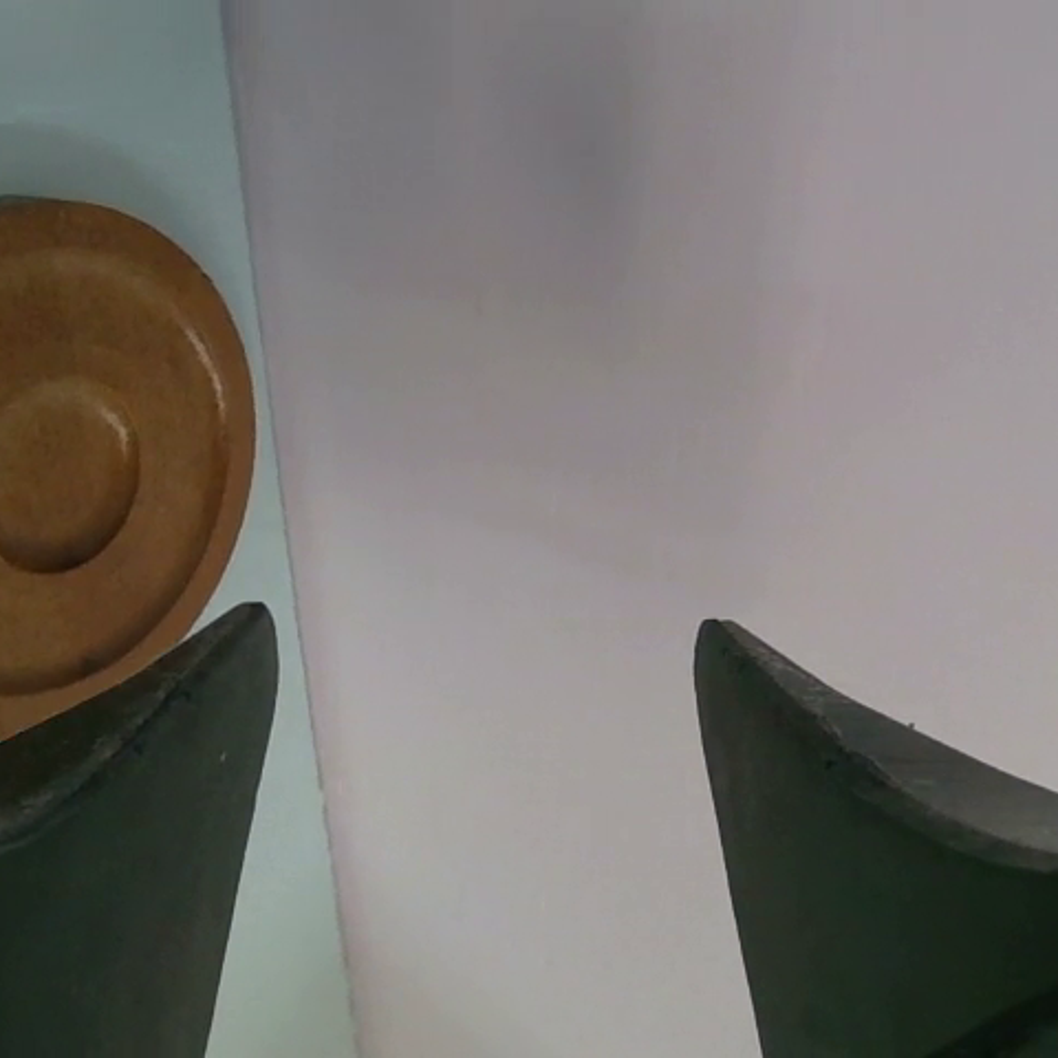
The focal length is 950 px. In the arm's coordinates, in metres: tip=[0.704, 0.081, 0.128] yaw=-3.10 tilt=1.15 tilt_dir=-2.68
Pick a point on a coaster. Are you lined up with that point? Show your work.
Coaster: at (1, 468)
Going straight down, the gripper lands at: (18, 512)
Gap right in the image: about -0.001 m
Gap up in the image: about 0.010 m
Image right, in the arm's axes = (cos(yaw), sin(yaw)) = (cos(-3.10), sin(-3.10)) = (-0.999, -0.042)
Image up, in the arm's axes = (-sin(yaw), cos(yaw)) = (0.042, -0.999)
Move = gap right * image right + gap up * image up = -0.001 * (-0.999, -0.042) + 0.010 * (0.042, -0.999) = (0.001, -0.010) m
Goal = tip + move = (0.704, 0.081) + (0.001, -0.010) = (0.705, 0.071) m
Length of the move = sqrt(0.001^2 + (-0.010)^2) = 0.010 m
Lined up (within 0.02 m)? 0.010 < 0.02, so yes
